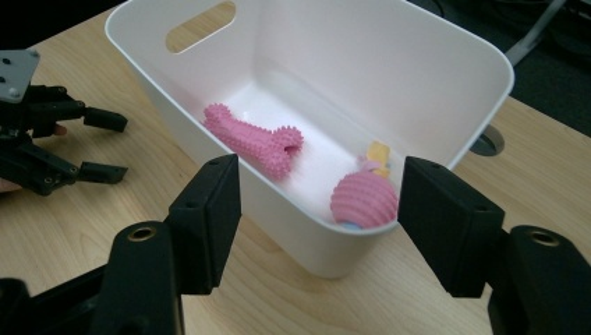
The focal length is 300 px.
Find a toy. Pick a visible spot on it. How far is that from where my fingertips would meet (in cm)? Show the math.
Where the fingertips would meet: pixel (318, 185), depth ~ 11.2 cm
Toy: pixel (364, 198), depth ~ 26.0 cm
Forward = object depth - fingertip depth = 26.0 - 11.2 = 14.8 cm
Right of the fingertips ~ 5.1 cm
Down from the fingertips ~ 2.1 cm
Distance = sqrt(forward**2 + right**2 + down**2) = sqrt(14.8**2 + 5.1**2 + 2.1**2) = 15.8 cm
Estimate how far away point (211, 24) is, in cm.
45.1
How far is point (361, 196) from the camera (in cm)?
26.2
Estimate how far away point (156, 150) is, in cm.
34.2
